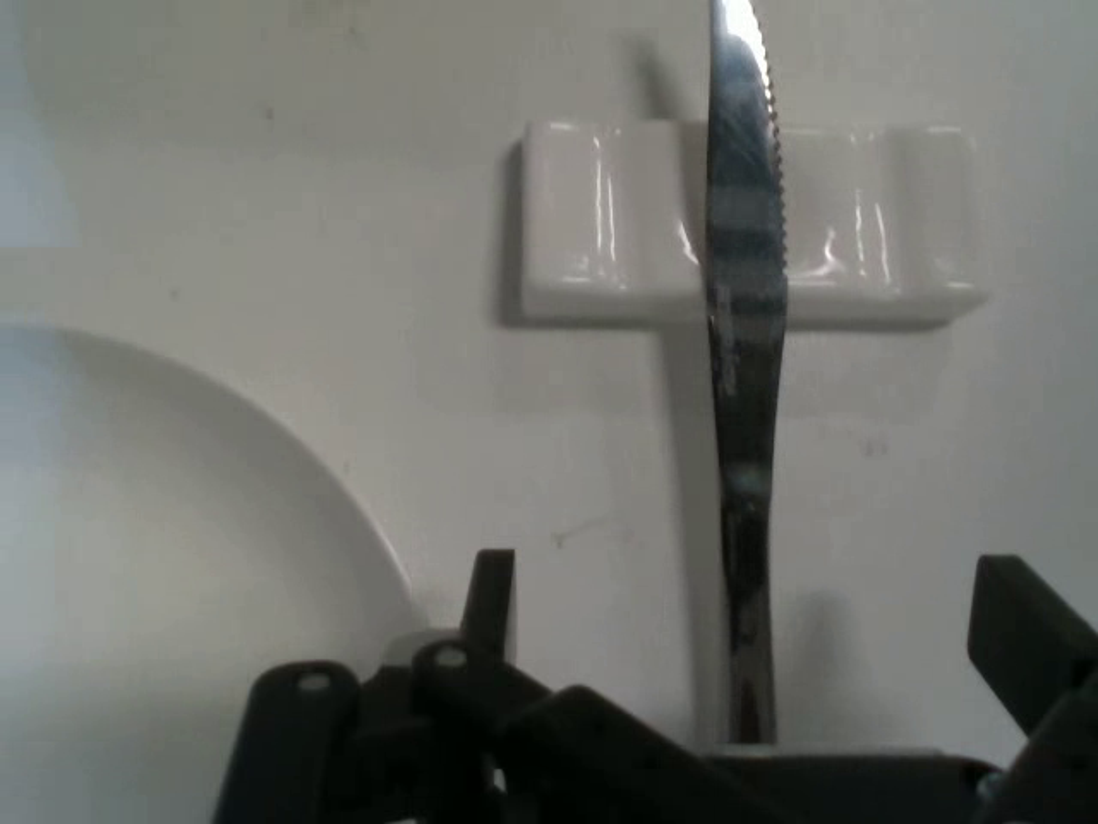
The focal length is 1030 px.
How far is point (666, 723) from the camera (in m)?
0.232
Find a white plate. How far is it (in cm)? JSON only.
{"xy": [184, 553], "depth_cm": 22.2}
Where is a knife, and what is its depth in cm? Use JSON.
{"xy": [745, 218], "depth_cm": 22.3}
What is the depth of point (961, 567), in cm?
24.2
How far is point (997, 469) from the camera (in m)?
0.245
